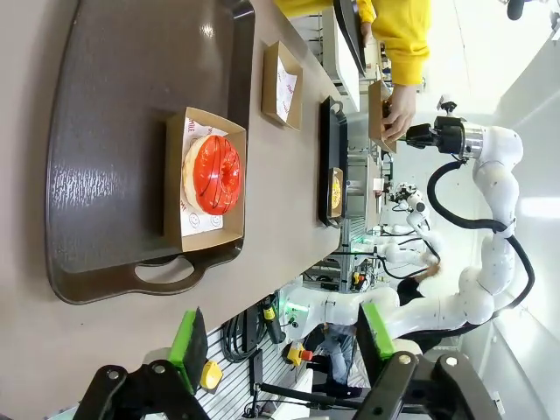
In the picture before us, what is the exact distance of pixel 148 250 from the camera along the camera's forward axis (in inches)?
11.85

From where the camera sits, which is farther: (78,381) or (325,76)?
(325,76)

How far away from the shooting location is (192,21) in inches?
12.90

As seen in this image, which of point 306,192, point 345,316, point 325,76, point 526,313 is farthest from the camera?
point 526,313

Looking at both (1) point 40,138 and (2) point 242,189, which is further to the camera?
(2) point 242,189

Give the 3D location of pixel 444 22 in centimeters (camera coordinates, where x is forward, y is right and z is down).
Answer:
(378.0, 253.0, -295.8)

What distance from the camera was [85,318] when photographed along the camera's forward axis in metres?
0.23

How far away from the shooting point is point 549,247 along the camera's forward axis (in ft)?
7.29

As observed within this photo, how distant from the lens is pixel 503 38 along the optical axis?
3195 mm

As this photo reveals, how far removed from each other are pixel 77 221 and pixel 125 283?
70 mm

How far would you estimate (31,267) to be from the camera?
0.595 ft

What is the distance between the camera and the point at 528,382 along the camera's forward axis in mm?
2039

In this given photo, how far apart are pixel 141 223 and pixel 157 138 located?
0.09m

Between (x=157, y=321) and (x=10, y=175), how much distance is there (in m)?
0.22

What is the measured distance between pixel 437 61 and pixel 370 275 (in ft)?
11.28

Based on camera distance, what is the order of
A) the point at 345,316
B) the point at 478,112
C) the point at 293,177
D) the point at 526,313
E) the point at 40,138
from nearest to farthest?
the point at 40,138 < the point at 293,177 < the point at 345,316 < the point at 526,313 < the point at 478,112

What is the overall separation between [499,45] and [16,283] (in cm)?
524.7

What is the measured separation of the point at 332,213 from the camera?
916 mm

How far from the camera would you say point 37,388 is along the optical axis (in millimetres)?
171

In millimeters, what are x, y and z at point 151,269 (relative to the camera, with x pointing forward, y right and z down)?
(305, -132, 56)

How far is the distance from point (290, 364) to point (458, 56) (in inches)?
188.20

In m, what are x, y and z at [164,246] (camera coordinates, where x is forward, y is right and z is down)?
(0.322, -0.123, 0.034)
